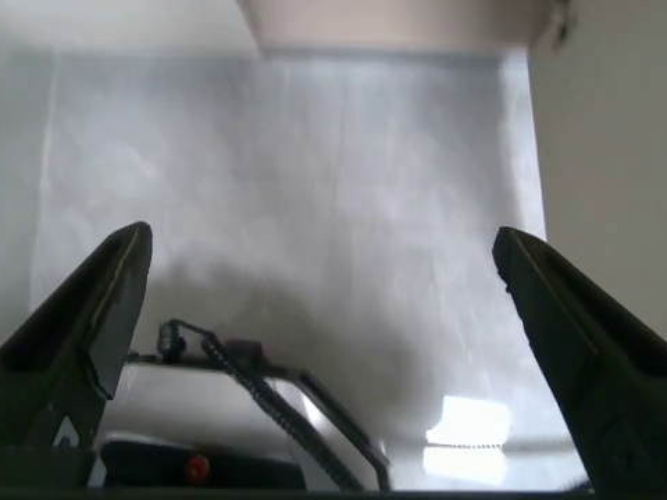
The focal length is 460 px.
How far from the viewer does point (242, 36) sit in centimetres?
67.5

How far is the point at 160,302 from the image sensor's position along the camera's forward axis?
0.806 metres

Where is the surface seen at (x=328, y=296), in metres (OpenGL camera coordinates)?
(-0.010, -0.080, -0.787)

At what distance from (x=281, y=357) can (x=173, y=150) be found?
42.4cm

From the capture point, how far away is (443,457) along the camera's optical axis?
76.7 cm

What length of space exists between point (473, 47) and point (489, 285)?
37.4 centimetres

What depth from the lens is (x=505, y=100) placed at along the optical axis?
0.786 metres

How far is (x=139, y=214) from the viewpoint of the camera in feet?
2.639

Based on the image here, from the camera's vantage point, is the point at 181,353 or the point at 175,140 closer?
the point at 181,353

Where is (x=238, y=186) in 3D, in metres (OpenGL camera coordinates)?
(-0.171, 0.113, -0.803)

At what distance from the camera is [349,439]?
54.1cm

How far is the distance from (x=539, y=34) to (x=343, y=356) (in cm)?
55.7

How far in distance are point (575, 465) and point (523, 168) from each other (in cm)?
48.0

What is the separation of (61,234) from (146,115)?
27.6 cm

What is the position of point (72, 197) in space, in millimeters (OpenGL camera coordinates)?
(-493, 99, -817)

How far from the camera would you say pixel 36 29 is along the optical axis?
68.9 centimetres

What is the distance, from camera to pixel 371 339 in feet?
2.563

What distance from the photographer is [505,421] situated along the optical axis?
0.763 metres

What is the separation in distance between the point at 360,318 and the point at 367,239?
136 millimetres
